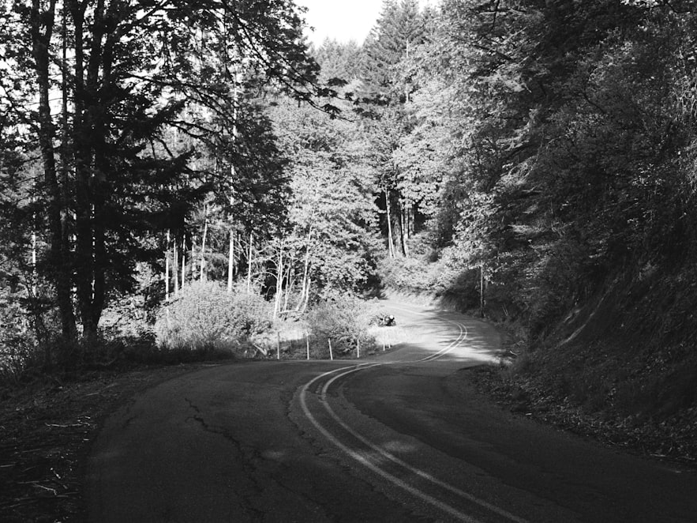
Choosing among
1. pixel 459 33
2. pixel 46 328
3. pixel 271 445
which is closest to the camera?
pixel 271 445

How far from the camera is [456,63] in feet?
74.7

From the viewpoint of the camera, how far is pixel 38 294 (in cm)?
1585

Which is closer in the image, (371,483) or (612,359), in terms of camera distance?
(371,483)

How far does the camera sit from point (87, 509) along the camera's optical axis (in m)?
5.41

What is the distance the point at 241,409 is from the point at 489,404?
513cm

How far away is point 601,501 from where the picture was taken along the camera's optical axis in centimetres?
551

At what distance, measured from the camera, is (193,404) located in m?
10.5

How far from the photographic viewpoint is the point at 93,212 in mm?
14912

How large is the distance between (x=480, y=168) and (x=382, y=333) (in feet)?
53.7

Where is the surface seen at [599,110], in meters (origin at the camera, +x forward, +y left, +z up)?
(11.57, -5.25, 3.14)

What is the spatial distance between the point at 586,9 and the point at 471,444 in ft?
27.6

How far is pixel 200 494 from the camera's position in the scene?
19.2 feet

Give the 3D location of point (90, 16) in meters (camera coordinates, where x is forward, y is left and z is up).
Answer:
(15.94, 7.23, 6.85)

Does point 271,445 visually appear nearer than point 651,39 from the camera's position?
Yes

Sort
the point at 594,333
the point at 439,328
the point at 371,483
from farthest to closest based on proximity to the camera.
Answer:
1. the point at 439,328
2. the point at 594,333
3. the point at 371,483

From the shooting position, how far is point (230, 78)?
14.5 metres

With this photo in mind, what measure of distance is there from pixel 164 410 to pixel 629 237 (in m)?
10.1

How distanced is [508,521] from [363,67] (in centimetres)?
5825

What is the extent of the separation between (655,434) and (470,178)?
696 inches

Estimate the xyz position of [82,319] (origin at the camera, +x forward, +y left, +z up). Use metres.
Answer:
(16.01, 7.48, -1.63)

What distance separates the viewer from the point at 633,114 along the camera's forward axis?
1046 centimetres

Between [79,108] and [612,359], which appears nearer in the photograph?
[612,359]
